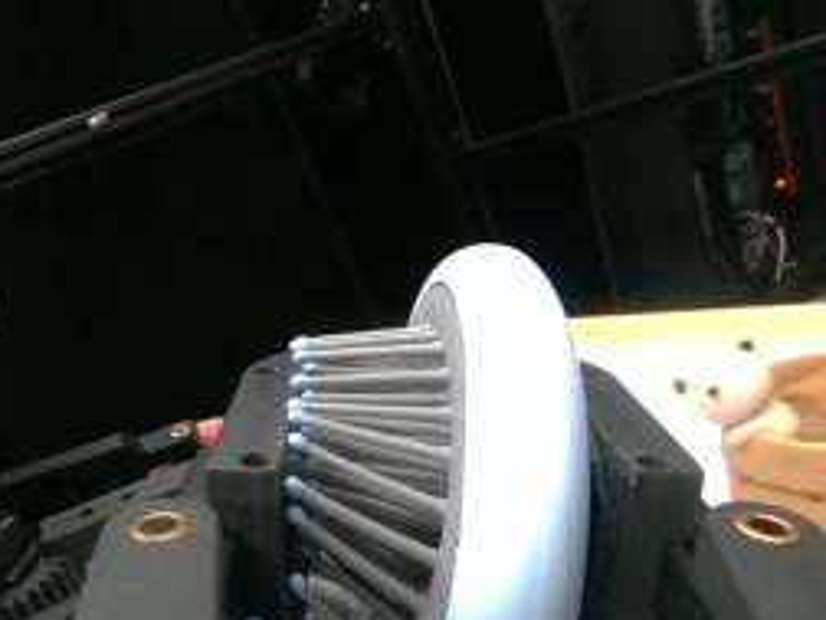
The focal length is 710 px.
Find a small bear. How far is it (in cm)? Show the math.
Location: (735, 401)
Endpoints: (711, 422), (772, 384)
Size in pixels = sqrt((772 - 711)^2 + (422 - 384)^2) = 72 px
True size: about 2.3 cm
Depth = focal length * true size / size in pixels = 710 * 2.3 / 72 = 22.7 cm
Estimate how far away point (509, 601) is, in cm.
7.0
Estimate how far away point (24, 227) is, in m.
1.10
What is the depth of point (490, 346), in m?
0.08
